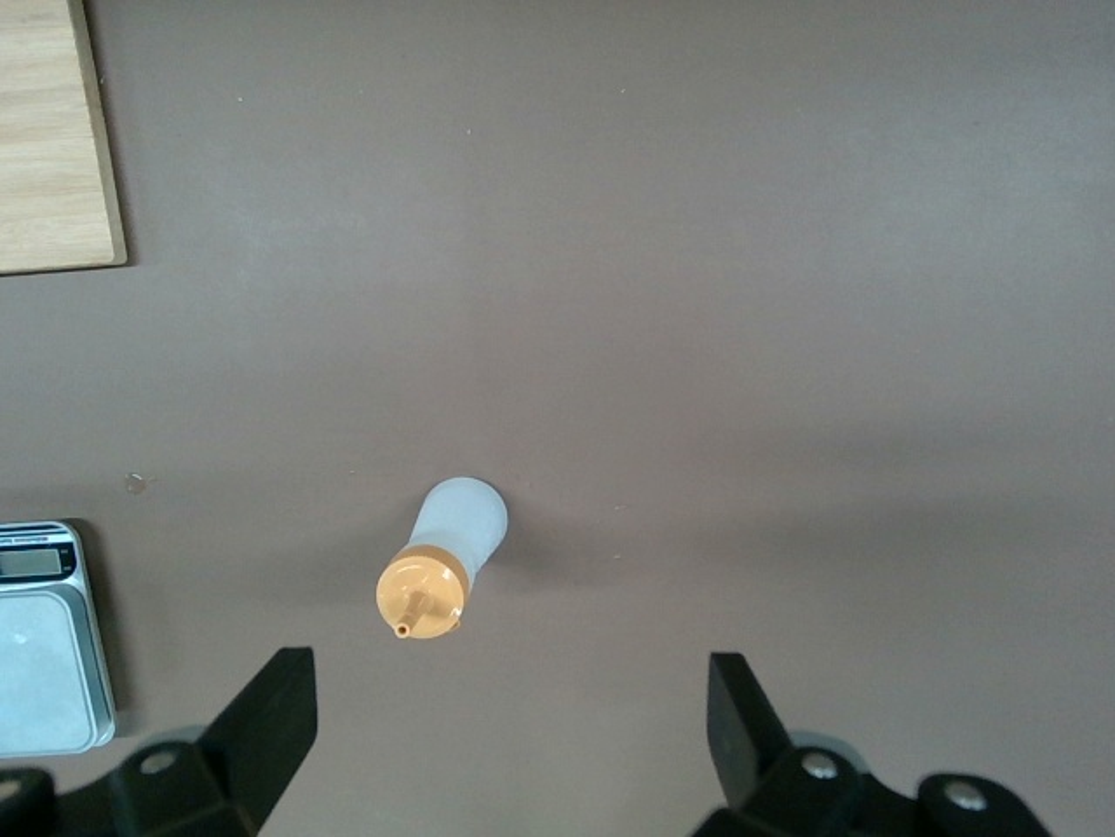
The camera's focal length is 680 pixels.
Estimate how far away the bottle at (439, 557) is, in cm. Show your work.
Actual size ≈ 4.7 cm
Edges: (408, 542), (475, 576)
Size in pixels = √((475 − 408)² + (576 − 542)²) = 75 px
Depth = focal length × actual size / size in pixels = 680 × 4.7 / 75 = 42.6 cm
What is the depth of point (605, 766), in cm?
59.3
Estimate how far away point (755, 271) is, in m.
0.52
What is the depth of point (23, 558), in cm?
55.4
